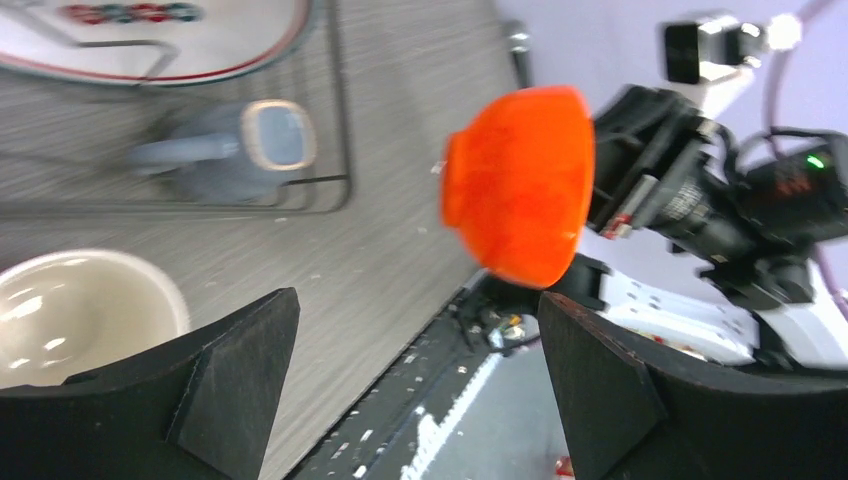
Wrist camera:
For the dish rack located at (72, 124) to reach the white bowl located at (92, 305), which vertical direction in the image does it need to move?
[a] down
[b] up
a
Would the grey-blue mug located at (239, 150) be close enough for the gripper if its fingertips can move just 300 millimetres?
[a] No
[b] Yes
b
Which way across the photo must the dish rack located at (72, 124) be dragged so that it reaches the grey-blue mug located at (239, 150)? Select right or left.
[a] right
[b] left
a
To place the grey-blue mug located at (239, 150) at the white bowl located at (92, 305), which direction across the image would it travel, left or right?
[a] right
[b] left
b
